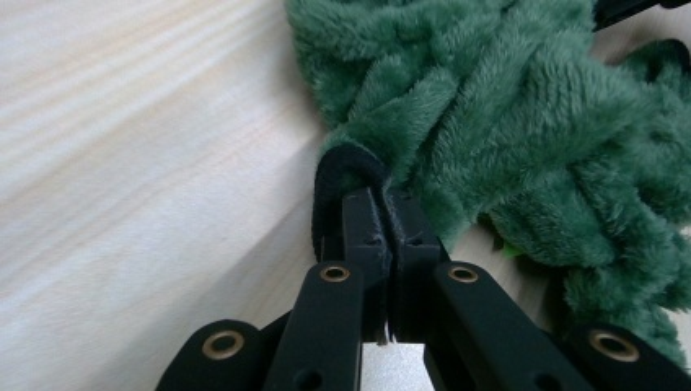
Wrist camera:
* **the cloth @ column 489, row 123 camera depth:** 11.9 centimeters
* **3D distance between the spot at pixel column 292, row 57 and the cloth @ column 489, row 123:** 8.1 centimeters
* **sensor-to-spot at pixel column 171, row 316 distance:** 9.7 centimeters
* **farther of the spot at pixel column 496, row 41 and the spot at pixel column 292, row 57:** the spot at pixel column 292, row 57
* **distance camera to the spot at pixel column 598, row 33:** 22.2 centimeters
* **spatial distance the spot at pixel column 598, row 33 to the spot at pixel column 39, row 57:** 28.6 centimeters
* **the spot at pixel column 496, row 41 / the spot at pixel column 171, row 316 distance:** 13.2 centimeters
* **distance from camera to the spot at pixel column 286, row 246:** 11.3 centimeters
